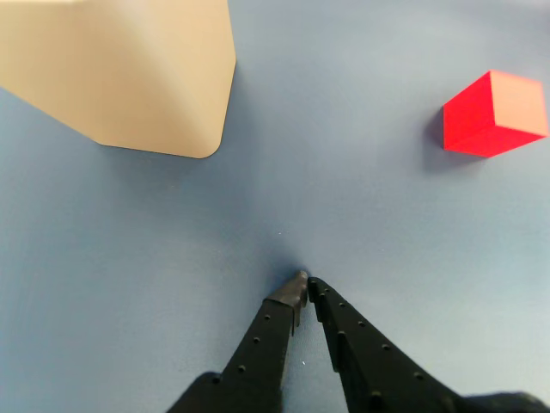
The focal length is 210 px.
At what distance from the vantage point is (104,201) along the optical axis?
5.68 inches

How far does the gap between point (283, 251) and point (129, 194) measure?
0.367ft

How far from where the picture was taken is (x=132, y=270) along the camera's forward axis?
0.136 metres

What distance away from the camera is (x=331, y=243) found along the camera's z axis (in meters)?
0.139

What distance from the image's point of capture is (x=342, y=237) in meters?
0.139

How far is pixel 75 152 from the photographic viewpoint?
15.0cm

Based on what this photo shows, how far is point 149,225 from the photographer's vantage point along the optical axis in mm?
141

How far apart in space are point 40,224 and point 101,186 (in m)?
0.048

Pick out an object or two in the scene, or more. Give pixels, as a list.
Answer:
- cube (495,114)

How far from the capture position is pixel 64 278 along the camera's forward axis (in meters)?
0.136

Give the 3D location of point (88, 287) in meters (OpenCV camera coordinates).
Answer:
(-0.115, 0.052, 0.135)

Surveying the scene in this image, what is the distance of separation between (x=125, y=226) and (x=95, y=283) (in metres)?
0.039

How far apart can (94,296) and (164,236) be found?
0.056 metres

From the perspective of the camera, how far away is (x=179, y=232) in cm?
14.0

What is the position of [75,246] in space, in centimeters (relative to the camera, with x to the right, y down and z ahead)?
(-12.8, 2.7, 14.0)
